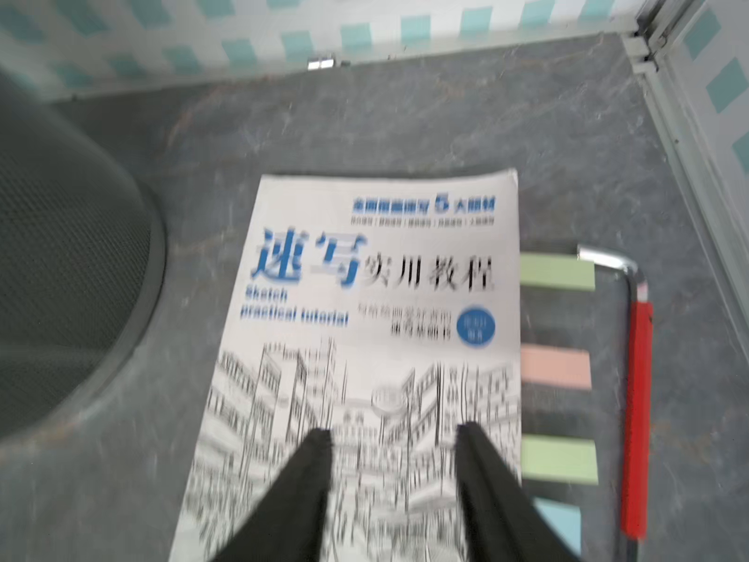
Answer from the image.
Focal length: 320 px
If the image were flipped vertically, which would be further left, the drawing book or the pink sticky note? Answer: the drawing book
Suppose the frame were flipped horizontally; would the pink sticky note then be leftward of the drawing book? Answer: yes
